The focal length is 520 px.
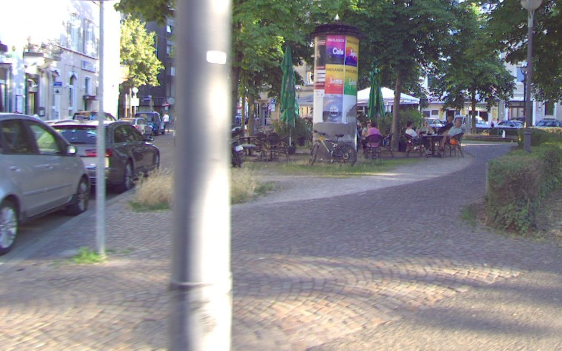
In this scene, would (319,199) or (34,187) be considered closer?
(34,187)

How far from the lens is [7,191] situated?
613cm

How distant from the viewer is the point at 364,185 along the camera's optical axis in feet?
34.0

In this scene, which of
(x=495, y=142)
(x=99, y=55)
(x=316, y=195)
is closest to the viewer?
(x=316, y=195)

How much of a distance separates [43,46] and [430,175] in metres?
25.6

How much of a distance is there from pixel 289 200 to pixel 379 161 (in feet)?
24.1

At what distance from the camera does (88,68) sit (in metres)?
39.0

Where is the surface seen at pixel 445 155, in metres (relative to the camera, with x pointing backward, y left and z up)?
(-16.80, -5.41, 0.61)

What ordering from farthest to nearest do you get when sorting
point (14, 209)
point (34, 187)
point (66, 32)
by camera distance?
point (66, 32) → point (34, 187) → point (14, 209)

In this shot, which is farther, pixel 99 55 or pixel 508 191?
pixel 99 55

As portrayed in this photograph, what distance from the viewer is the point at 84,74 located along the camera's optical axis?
126 ft

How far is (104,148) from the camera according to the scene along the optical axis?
1034 centimetres

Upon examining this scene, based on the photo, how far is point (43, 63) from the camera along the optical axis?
1205 inches

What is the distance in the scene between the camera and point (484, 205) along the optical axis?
8.30 metres

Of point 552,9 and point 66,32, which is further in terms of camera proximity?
point 66,32

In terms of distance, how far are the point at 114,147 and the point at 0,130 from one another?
3.81 meters

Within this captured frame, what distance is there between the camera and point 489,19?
11.2 meters

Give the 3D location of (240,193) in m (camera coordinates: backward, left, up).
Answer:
(-8.89, 0.66, -0.28)

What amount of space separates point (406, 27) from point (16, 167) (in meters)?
14.7

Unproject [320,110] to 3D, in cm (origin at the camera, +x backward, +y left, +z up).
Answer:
(-1550, -119, 186)

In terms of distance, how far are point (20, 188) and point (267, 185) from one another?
181 inches

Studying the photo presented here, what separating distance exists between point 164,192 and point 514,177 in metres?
5.29

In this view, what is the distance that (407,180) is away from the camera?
11153 mm
